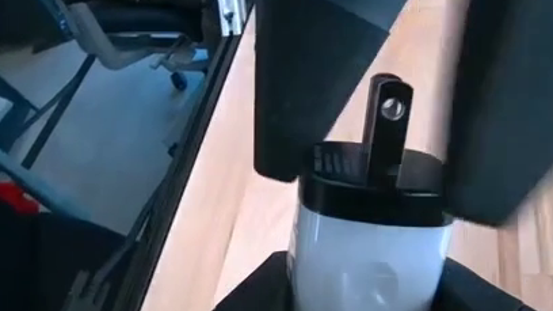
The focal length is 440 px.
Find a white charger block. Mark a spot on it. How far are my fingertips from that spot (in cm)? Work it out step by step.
Where the fingertips would meet: pixel (363, 266), depth ≈ 10.9 cm
White charger block: pixel (363, 266), depth ≈ 7.9 cm
Forward = object depth − fingertip depth = 7.9 − 10.9 = -3.0 cm
Right of the fingertips ≈ -0.3 cm
Down from the fingertips ≈ -0.5 cm
Straight-line distance = √(forward² + right² + down²) = √((-3.0)² + (-0.3)² + (-0.5)²) = 3.1 cm
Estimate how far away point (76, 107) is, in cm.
195.3
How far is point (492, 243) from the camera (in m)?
0.24
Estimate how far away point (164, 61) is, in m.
1.22
